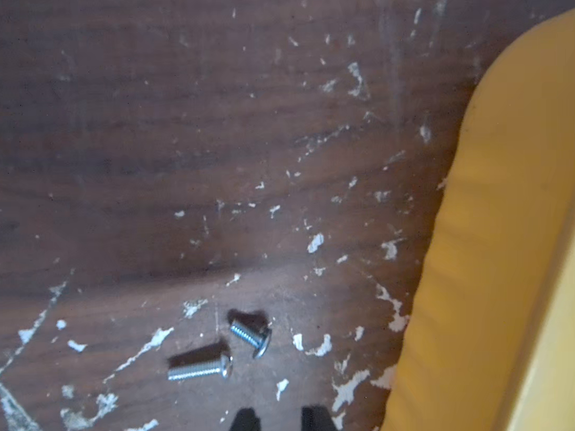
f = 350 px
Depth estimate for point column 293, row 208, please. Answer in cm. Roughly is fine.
I'd estimate 13cm.
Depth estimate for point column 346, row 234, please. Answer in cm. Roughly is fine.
I'd estimate 14cm.
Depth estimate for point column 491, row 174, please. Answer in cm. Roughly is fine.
I'd estimate 11cm.
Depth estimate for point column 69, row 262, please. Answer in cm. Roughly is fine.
I'd estimate 12cm.
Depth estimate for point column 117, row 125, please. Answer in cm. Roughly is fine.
I'd estimate 11cm.
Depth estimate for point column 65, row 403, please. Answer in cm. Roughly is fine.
I'd estimate 13cm.
